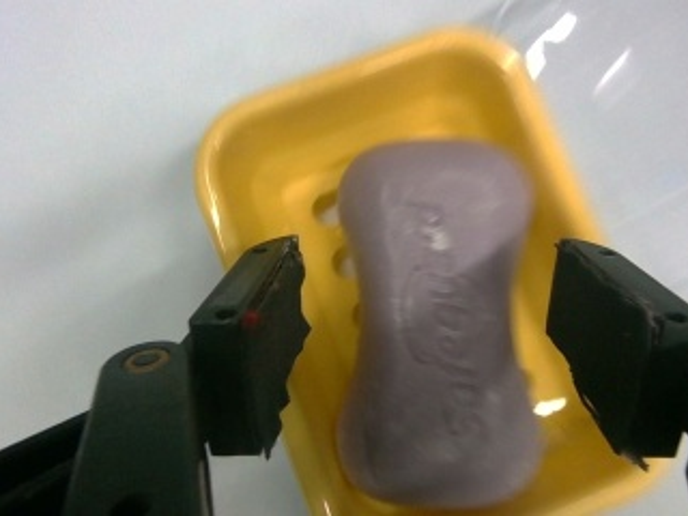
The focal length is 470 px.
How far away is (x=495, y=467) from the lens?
0.102m

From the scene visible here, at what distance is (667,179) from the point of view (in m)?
0.147

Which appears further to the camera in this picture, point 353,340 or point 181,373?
point 353,340

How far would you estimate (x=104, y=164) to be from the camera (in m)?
0.164

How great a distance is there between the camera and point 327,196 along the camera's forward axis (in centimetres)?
14.7

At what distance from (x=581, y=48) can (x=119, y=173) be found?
0.539ft

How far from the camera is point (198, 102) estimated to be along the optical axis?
164mm

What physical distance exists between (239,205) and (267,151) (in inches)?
0.75

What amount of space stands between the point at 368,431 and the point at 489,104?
9.3cm

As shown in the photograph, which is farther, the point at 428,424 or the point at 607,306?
the point at 428,424

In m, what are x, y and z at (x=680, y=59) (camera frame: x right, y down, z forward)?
(0.117, -0.070, 0.152)

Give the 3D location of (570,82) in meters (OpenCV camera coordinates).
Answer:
(0.078, -0.061, 0.154)

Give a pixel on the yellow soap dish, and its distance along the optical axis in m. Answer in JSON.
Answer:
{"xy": [252, 138], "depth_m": 0.131}

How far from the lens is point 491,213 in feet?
0.306

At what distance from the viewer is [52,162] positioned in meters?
0.166

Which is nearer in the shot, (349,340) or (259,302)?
(259,302)

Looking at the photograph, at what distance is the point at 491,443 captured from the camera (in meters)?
0.102

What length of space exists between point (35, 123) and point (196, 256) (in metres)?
0.074
